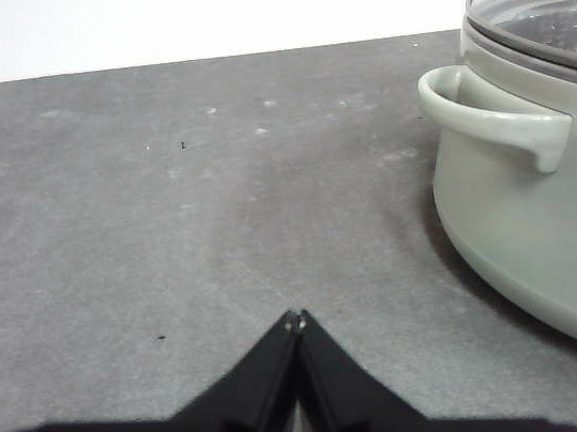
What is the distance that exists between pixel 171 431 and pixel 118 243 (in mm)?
309

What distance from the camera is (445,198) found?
10.92 inches

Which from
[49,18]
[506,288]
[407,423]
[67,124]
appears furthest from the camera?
[49,18]

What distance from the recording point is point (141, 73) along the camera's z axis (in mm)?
671

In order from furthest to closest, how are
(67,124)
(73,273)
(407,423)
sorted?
(67,124), (73,273), (407,423)

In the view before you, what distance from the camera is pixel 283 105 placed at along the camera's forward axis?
0.539 m

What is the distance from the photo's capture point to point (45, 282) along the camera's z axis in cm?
31.5

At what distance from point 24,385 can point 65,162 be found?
26.2cm

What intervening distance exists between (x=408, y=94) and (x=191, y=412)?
0.505 metres

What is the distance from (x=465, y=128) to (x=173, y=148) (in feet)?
1.081

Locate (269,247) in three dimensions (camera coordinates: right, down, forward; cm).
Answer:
(-1.3, 2.1, 32.8)

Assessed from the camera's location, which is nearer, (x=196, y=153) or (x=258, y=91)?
(x=196, y=153)

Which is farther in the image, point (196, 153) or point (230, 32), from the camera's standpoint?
point (230, 32)

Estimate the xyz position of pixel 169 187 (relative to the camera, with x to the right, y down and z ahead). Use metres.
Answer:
(-0.098, -0.023, 0.405)

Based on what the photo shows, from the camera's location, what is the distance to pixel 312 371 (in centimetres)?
9.5

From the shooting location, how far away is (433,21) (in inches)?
28.74

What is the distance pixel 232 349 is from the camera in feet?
0.843

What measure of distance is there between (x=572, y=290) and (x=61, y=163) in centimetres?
42.5

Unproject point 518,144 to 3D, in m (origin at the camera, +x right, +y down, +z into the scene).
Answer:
(0.089, -0.027, 0.188)

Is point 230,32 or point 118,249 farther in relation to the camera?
point 230,32

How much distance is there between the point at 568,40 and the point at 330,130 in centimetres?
21.3

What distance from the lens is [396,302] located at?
0.907ft

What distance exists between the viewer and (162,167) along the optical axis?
0.437 meters
